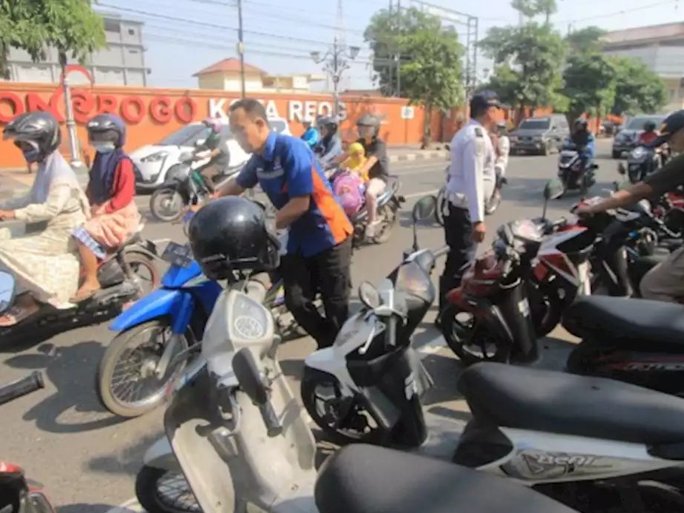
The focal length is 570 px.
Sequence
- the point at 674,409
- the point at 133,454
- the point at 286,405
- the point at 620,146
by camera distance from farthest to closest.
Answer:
the point at 620,146 > the point at 133,454 > the point at 286,405 > the point at 674,409

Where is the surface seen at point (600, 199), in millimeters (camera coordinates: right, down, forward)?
(1730, -384, 3806)

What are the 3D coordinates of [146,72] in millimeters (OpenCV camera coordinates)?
(-11205, -10567, 32753)

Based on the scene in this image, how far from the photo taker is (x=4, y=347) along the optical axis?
4.24 metres

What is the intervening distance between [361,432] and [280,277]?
1.14 metres

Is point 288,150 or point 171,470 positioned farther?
point 288,150

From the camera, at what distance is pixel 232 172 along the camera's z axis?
1097 centimetres

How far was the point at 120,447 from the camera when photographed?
3.02m

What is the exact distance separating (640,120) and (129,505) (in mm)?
23810

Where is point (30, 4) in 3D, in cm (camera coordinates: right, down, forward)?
(-565, -458, 1040)

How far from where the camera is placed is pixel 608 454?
173 centimetres

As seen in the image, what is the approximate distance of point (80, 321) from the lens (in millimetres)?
4585

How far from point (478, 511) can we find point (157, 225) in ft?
26.5

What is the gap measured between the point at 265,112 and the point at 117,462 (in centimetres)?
196

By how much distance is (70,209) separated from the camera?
166 inches

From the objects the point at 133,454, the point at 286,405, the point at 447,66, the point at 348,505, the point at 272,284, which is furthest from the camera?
the point at 447,66

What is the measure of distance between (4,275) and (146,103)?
1770 centimetres

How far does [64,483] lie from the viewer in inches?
107

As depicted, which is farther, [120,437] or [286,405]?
[120,437]

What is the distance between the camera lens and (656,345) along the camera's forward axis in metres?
2.42

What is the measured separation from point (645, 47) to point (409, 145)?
212 feet

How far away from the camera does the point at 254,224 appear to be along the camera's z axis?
2372 millimetres
